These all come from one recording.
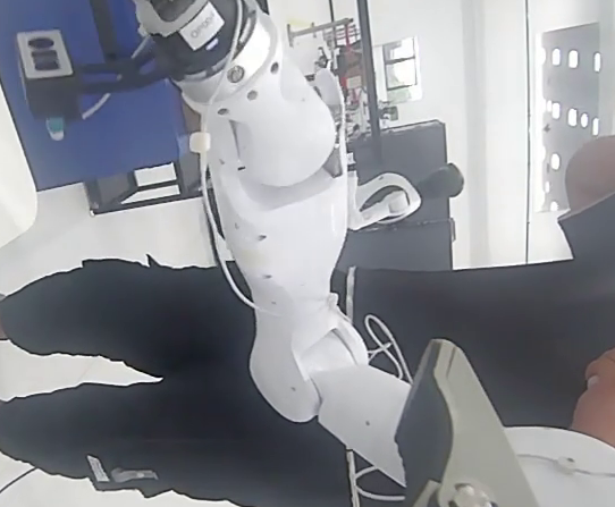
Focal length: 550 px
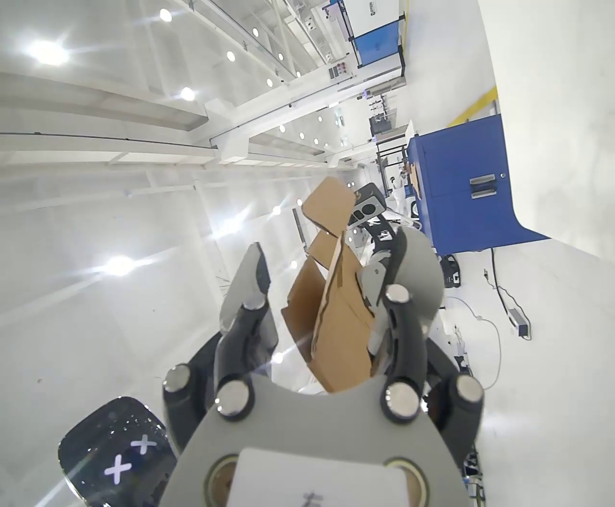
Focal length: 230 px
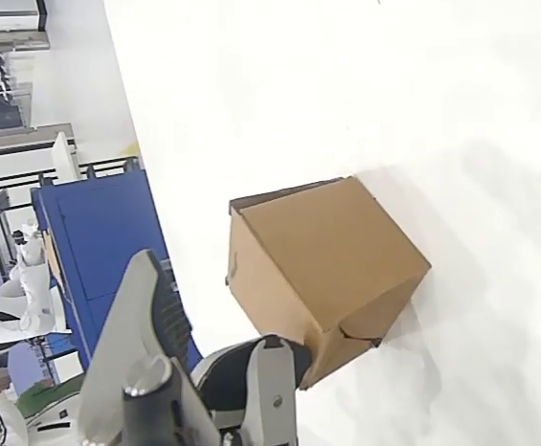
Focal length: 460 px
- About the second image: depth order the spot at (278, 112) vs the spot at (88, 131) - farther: spot at (278, 112)
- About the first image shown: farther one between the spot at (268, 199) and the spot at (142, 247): spot at (142, 247)
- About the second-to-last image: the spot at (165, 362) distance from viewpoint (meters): 3.21
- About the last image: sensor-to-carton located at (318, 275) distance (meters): 0.24
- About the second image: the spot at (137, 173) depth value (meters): 3.55
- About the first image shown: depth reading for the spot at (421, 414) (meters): 0.12
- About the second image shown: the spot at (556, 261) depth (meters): 1.36
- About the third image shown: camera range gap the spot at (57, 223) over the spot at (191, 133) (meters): 0.76
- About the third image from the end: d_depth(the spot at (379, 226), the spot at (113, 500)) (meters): 1.50
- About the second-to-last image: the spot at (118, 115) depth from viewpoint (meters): 3.36
